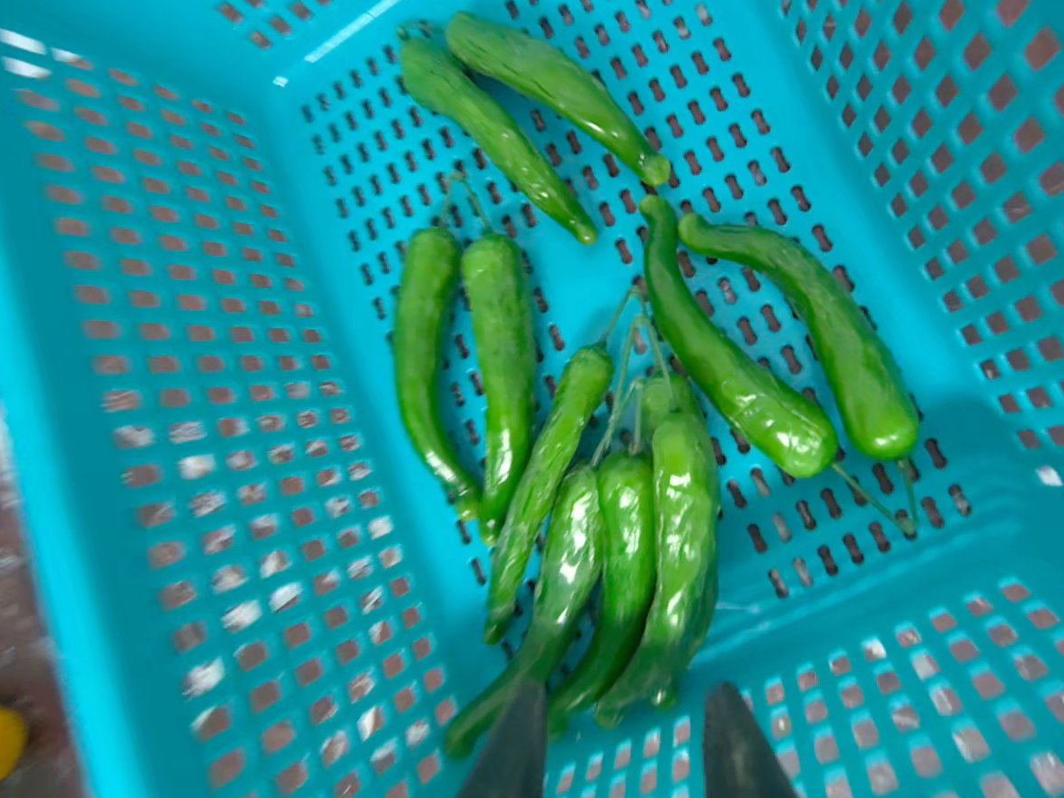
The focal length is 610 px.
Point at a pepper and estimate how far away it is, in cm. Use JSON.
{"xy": [512, 57], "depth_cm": 21.3}
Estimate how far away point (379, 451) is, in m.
0.238
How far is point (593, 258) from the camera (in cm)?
22.7
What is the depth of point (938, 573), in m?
0.189
